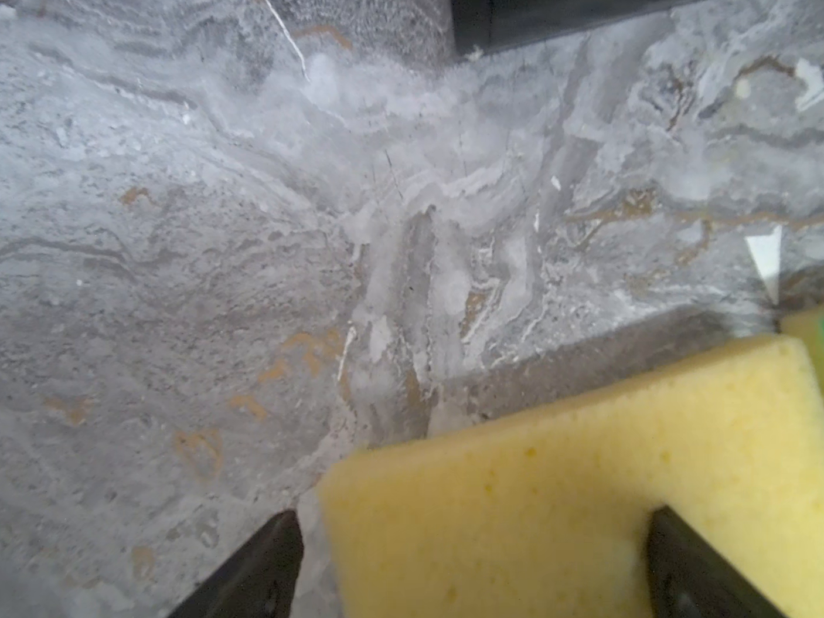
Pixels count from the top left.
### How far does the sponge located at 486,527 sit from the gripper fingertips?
roughly 0.3 inches

